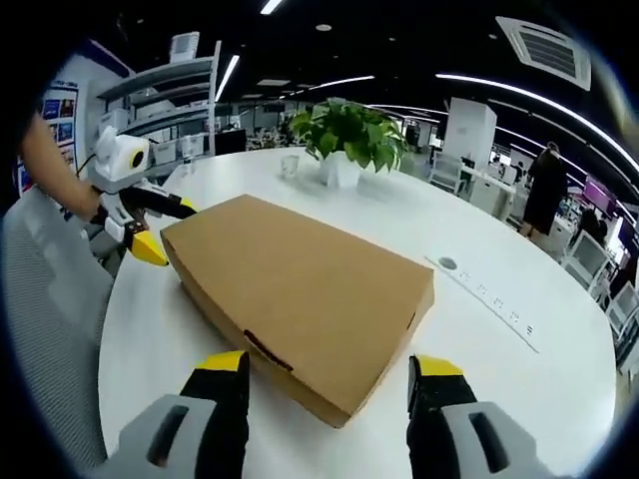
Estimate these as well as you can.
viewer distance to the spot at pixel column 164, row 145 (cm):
142.5
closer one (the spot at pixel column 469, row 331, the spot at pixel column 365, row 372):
spot at pixel column 365, row 372
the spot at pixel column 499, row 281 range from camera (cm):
32.8
